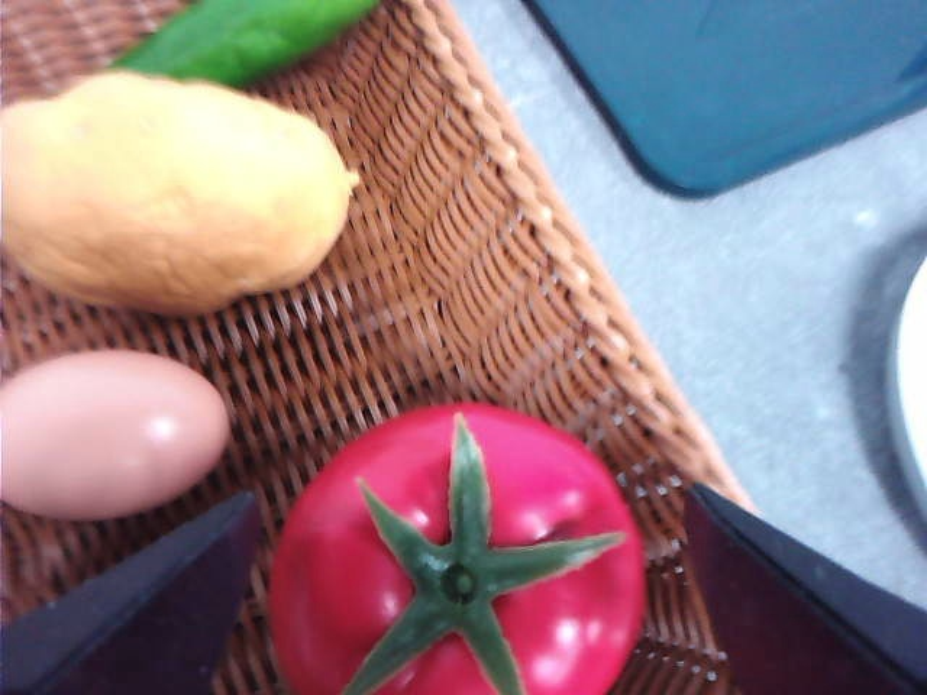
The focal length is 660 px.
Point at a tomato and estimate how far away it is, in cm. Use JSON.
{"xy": [345, 585], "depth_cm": 12.6}
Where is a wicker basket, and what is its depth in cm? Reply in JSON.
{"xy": [461, 288], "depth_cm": 20.9}
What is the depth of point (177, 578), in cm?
9.4
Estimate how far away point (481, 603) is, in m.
0.125
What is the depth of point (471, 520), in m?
0.129
